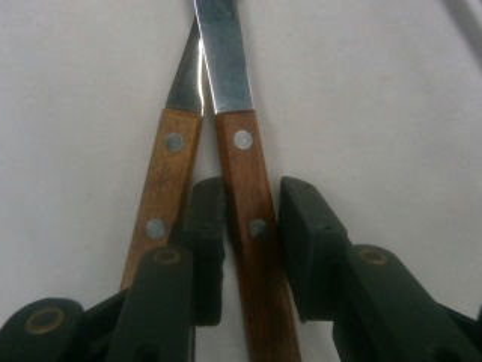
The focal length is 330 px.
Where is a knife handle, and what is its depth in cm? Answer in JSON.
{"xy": [270, 329], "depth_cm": 8.6}
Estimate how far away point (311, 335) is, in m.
0.105
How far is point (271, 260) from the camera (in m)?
0.089
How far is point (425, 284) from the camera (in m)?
0.109
